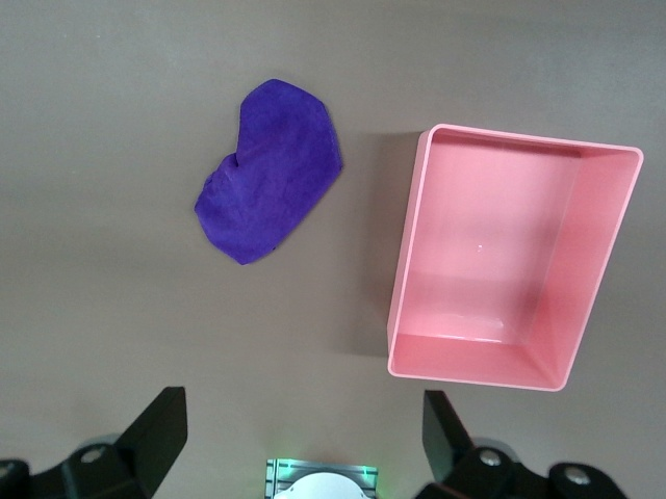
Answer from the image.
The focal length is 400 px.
Question: Sideways, where's the cloth at (271, 172) compared to the fingertips? (Unit: millimetres)
Answer: Just about 71 millimeters to the left.

Question: fingertips to the cloth at (271, 172), forward component along the approach axis only? (Unit: millimetres)
Answer: Approximately 386 millimeters.

